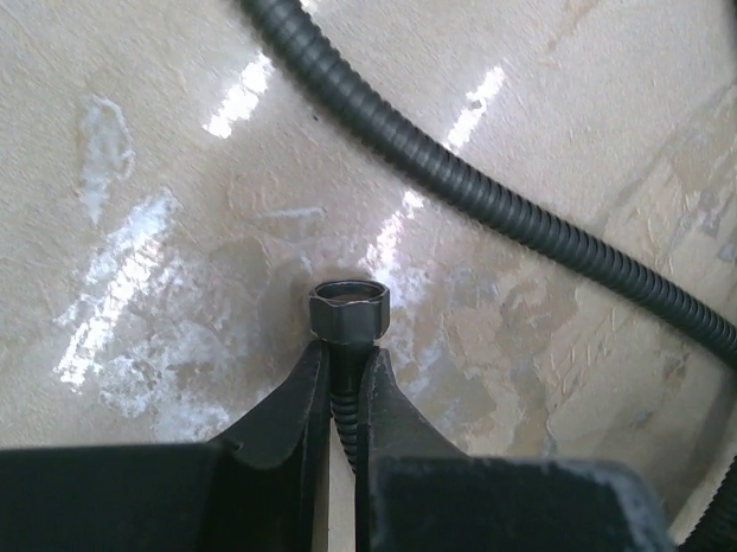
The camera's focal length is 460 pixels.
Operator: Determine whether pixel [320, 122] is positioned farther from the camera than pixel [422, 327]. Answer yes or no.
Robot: no
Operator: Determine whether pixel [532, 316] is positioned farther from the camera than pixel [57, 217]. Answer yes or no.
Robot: yes
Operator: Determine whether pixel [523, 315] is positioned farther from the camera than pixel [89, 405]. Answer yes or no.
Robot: yes
